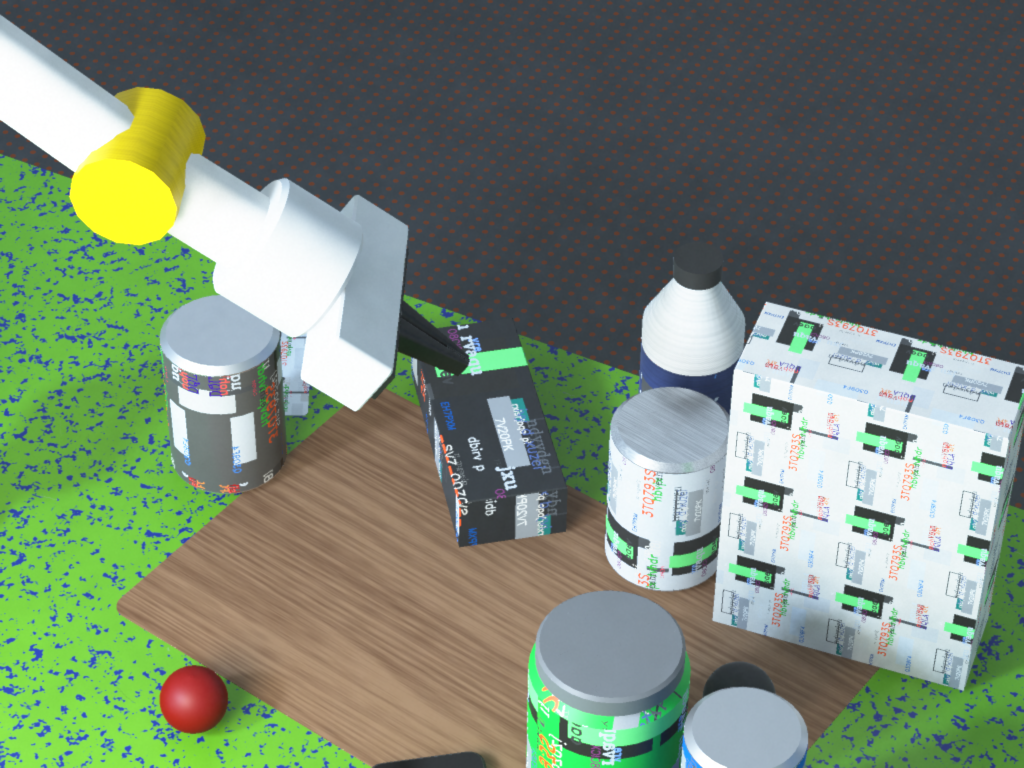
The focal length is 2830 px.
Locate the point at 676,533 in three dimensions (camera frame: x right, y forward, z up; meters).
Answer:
(0.099, 1.700, -0.090)

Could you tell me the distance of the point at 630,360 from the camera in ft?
9.98

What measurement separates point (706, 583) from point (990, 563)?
0.630ft

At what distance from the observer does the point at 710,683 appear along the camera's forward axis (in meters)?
1.64

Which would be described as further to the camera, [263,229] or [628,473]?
[628,473]

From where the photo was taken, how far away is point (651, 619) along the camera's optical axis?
1.56 m

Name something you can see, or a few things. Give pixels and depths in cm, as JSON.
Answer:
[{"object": "can", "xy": [666, 488], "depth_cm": 167.4}]

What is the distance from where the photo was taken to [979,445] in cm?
155.2

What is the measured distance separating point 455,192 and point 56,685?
5.354ft

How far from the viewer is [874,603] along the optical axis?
5.452ft

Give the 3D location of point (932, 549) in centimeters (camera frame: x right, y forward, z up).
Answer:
(24.0, 161.6, -9.4)

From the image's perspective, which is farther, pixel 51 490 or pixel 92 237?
pixel 92 237

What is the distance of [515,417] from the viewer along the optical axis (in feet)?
5.89

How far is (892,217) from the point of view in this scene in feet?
10.58

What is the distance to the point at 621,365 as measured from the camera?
3.04 metres

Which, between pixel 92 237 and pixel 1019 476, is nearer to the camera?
pixel 92 237

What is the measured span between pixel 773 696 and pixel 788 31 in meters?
2.07

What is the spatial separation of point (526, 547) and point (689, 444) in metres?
0.15
